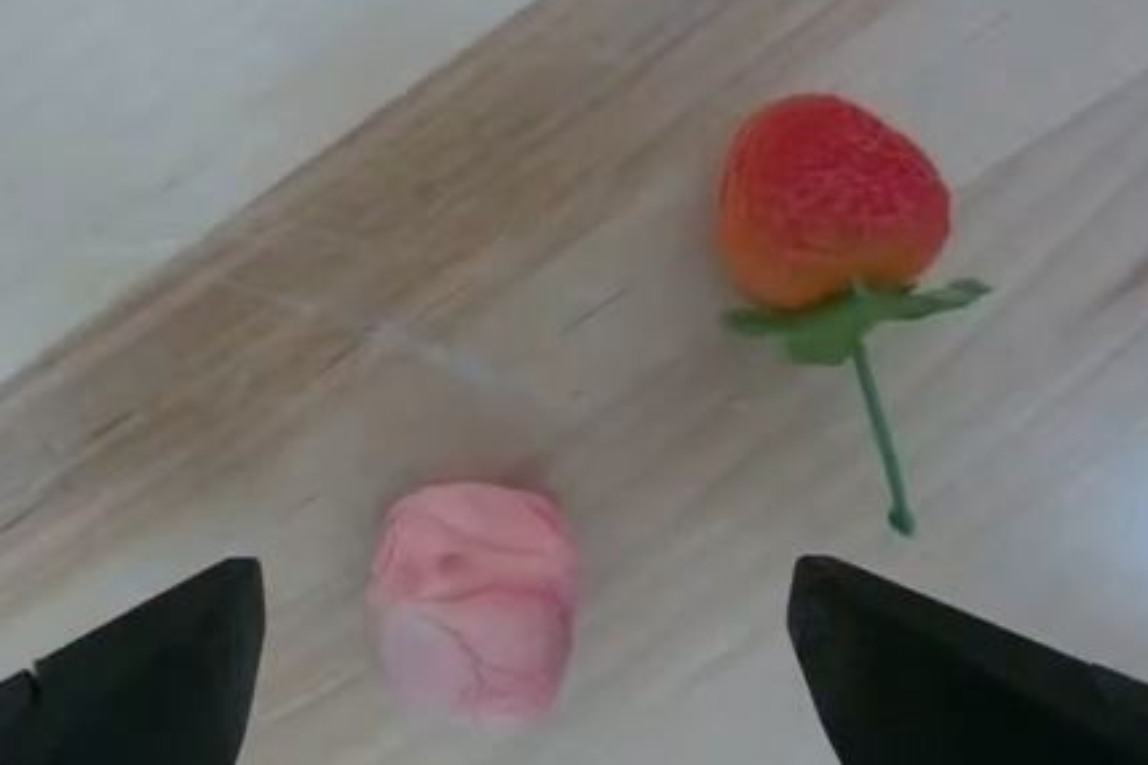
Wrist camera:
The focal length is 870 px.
the pink ball_width: 1.0 in
spatial distance the pink ball near x=477, y=568 to the small strawberry near x=833, y=201: 2.2 in
